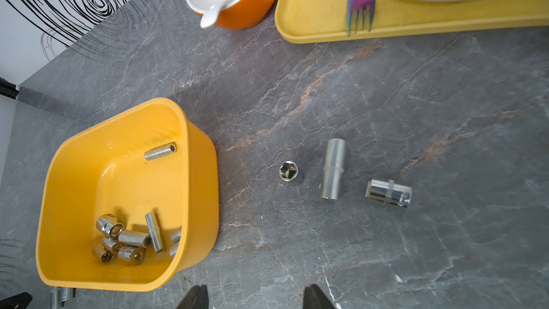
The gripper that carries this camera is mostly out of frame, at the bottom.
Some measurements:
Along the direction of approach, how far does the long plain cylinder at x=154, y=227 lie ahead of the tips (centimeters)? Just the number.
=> 13.3
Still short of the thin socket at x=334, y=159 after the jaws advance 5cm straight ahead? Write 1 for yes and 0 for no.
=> 1
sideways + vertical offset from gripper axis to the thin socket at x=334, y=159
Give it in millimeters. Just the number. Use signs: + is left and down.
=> [-65, -25]
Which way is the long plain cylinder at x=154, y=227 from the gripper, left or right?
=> left
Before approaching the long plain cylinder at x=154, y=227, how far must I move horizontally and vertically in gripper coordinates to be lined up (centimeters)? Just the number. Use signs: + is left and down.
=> [12.3, 7.1]
